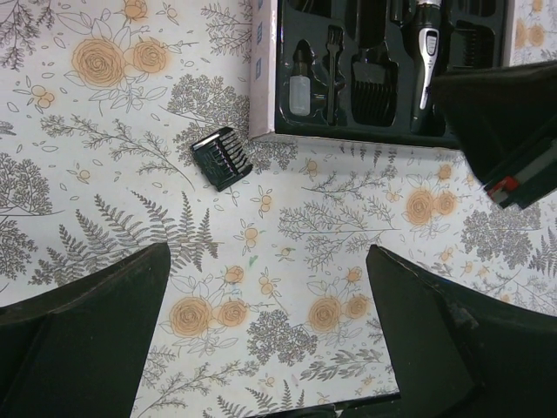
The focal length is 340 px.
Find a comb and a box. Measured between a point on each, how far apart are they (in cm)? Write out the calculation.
Comb: pixel (219, 154), depth: about 31.1 cm
Box: pixel (378, 100), depth: about 31.9 cm
Offset across the image: about 15.6 cm
Depth offset = 31.9 - 31.1 = 0.8 cm
Straight-line distance = sqrt(offset across the image^2 + depth offset^2) = sqrt(15.6^2 + 0.8^2) = 15.6 cm
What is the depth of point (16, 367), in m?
0.061
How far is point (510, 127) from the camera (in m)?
0.182
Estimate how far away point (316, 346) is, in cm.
38.0
